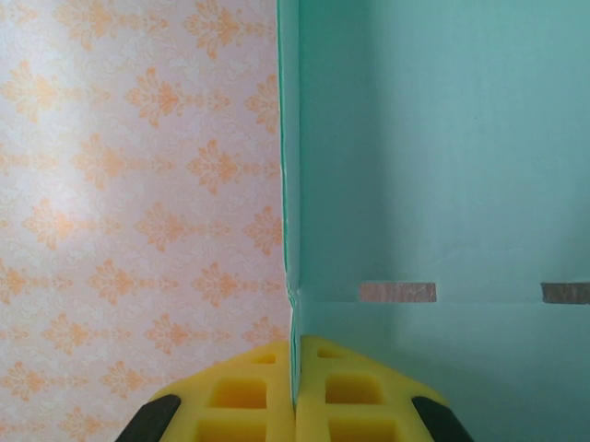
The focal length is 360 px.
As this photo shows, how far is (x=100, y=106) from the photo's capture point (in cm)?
37.4

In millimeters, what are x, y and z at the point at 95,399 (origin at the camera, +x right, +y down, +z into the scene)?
(-259, 236, 477)

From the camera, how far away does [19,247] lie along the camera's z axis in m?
0.41

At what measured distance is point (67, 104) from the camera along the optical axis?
0.37 metres

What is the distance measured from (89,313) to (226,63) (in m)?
0.34

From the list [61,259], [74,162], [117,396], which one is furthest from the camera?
[117,396]

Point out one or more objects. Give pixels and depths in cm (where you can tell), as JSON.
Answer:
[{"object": "paper box", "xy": [433, 184]}, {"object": "patterned wall", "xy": [138, 184], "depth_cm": 40.2}]

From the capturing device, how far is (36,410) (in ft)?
1.55

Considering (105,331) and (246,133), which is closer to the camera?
(246,133)

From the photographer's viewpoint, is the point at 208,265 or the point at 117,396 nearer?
the point at 208,265

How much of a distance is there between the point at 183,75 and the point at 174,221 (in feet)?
0.52

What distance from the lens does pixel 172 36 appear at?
36.1 centimetres

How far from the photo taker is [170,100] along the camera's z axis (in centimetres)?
37.9

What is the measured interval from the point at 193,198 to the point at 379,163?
33.7 cm

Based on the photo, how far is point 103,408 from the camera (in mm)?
482

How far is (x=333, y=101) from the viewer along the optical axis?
106 mm

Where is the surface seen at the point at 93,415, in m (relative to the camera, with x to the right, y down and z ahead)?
(-0.265, 0.262, 0.484)

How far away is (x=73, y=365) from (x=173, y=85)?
1.215 ft
